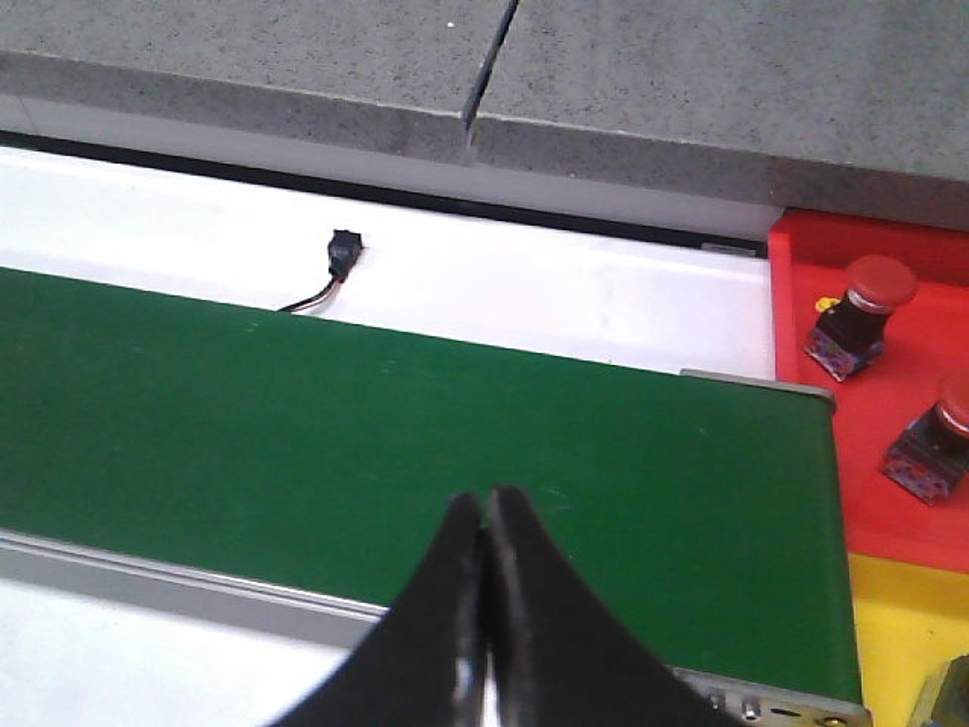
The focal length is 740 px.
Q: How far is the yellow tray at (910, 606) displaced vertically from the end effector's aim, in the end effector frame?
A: down: 18.5 cm
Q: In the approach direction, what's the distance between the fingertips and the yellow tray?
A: 21.3 cm
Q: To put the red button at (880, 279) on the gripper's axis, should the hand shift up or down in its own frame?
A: down
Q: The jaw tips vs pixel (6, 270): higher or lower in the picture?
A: lower
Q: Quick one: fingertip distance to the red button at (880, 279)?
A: 38.2 cm
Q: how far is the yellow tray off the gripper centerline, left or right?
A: right: 21.2 cm
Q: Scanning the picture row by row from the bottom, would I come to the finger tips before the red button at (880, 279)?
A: yes
